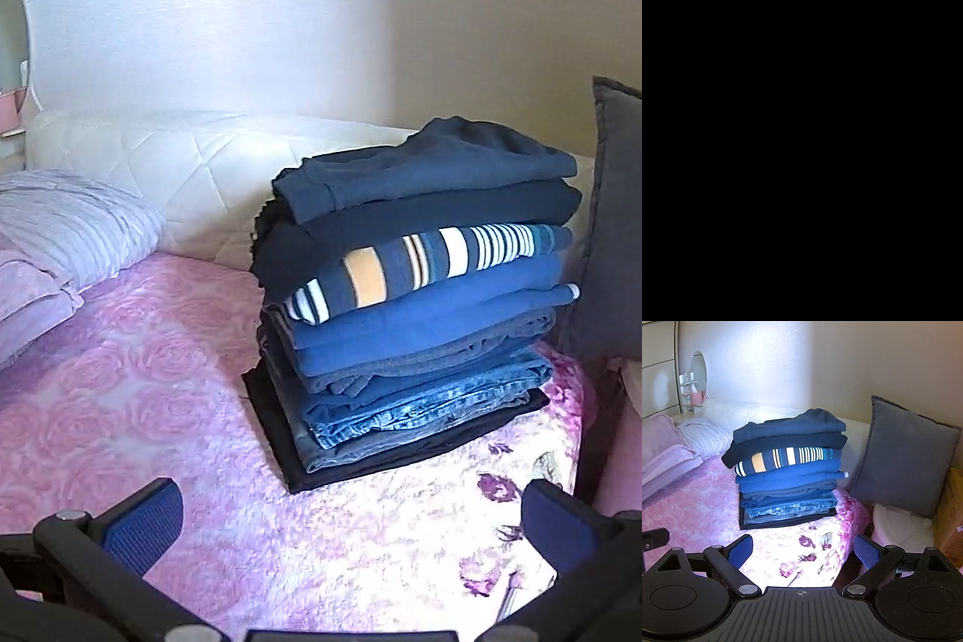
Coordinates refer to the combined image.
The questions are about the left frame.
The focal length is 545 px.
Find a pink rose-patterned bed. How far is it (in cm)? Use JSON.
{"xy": [73, 412], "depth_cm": 76.5}
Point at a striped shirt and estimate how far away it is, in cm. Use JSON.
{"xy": [422, 267], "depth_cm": 51.2}
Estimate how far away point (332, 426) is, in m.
0.585
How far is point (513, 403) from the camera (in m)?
0.692
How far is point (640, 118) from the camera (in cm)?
66.4
